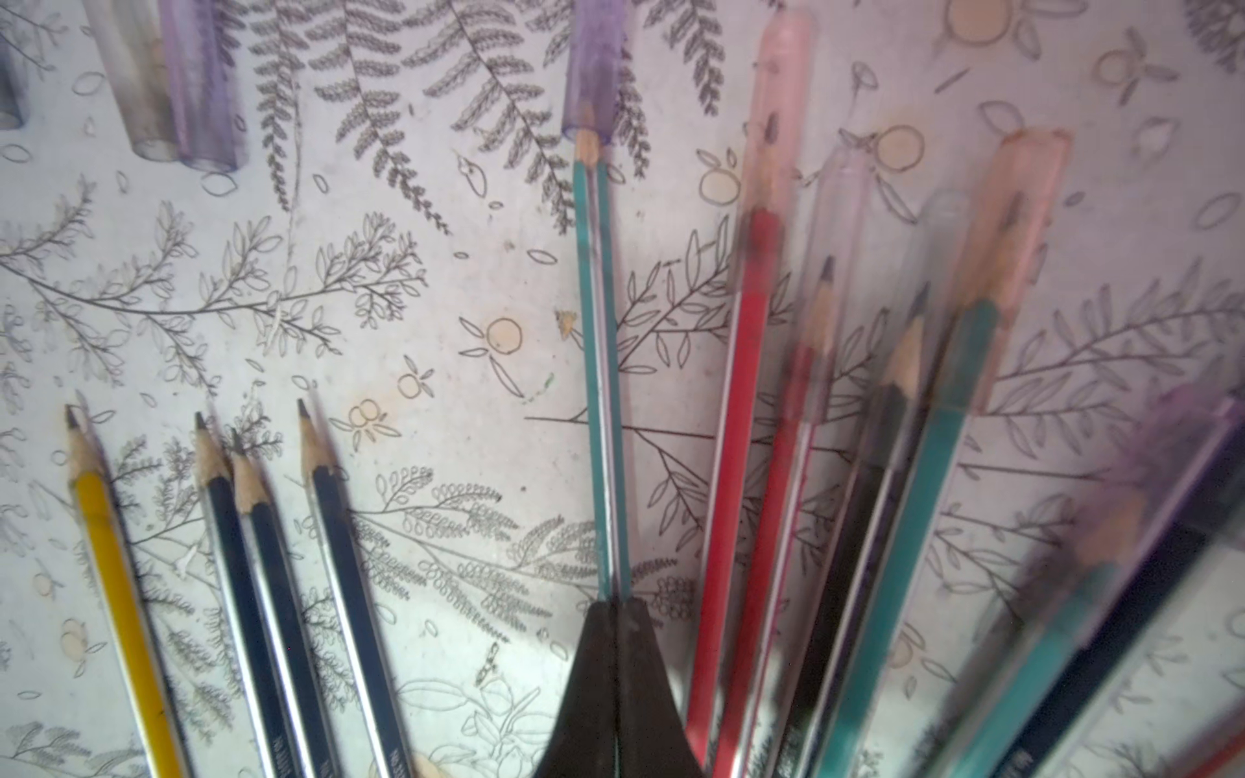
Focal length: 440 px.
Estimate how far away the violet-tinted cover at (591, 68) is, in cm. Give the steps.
True size: about 1.0 cm
Edges: (568, 66), (617, 72)
Apparent size = sqrt((617 - 568)^2 + (72 - 66)^2) = 49 px
Depth = focal length * true size / apparent size = 440 * 1.0 / 49 = 9.0 cm
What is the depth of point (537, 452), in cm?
10.4
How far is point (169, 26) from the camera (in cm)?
10.6
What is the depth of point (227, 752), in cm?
13.2
